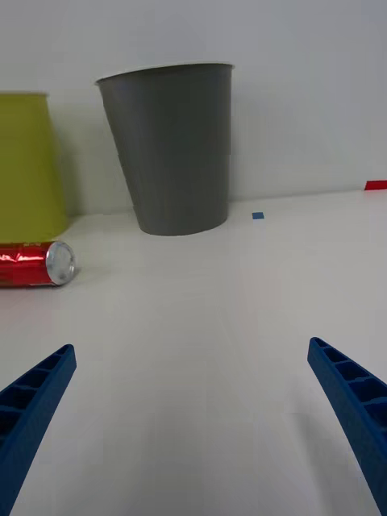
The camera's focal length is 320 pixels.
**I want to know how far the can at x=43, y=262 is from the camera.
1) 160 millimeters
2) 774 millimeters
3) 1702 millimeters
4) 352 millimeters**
4) 352 millimeters

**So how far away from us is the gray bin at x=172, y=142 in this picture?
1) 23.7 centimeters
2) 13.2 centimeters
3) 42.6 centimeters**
3) 42.6 centimeters

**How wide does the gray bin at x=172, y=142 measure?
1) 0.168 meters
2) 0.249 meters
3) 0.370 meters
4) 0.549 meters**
1) 0.168 meters

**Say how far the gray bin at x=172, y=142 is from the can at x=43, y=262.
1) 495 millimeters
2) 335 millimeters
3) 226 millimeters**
3) 226 millimeters

